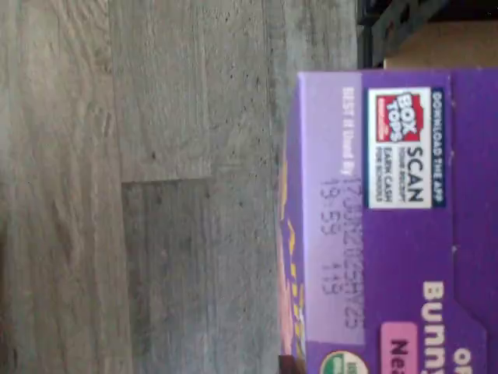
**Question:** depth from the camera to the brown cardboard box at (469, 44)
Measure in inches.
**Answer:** 14.3 in

